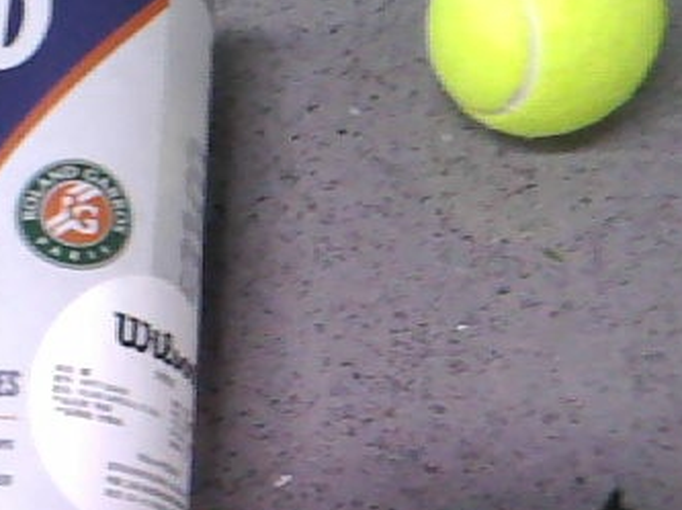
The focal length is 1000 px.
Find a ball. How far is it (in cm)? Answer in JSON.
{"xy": [543, 15], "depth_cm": 26.0}
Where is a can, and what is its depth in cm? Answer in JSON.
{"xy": [68, 324], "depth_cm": 22.4}
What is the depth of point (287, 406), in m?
0.279
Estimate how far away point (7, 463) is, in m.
0.212
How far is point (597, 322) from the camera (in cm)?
27.8
